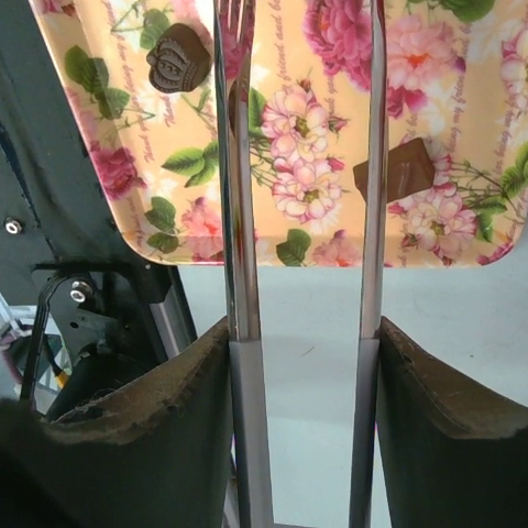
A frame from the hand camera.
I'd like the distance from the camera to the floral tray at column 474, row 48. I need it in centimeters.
19.6 cm

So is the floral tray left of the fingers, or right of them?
right

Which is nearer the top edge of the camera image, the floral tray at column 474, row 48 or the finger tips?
the floral tray at column 474, row 48

